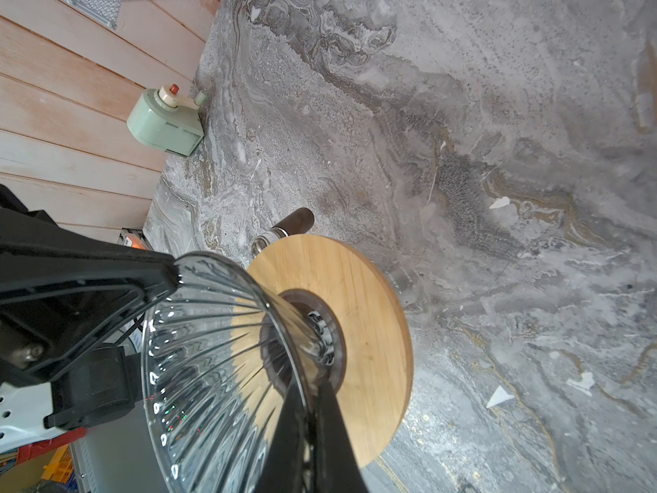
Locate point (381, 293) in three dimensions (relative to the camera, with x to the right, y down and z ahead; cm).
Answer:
(2.4, 2.1, 13.3)

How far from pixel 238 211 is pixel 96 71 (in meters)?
0.336

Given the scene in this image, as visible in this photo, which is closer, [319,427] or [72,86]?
[319,427]

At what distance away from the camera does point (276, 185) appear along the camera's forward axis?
335mm

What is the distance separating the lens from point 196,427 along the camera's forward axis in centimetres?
13.4

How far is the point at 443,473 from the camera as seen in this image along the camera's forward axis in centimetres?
22.8

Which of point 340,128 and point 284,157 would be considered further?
point 284,157

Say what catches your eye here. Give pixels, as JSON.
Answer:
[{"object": "flat round wooden ring", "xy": [359, 299]}]

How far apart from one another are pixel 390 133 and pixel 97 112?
1.645 feet

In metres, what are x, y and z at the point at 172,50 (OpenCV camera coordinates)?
(-0.281, -0.330, 0.468)

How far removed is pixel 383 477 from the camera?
25.2 centimetres

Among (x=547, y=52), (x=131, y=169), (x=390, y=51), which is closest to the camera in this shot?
(x=547, y=52)

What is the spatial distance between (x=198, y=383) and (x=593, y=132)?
279 mm

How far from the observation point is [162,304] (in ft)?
0.440

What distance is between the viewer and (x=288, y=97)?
1.081 ft

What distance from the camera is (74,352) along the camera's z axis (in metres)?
0.117

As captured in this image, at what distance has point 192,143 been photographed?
0.418m

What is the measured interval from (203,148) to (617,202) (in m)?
0.462
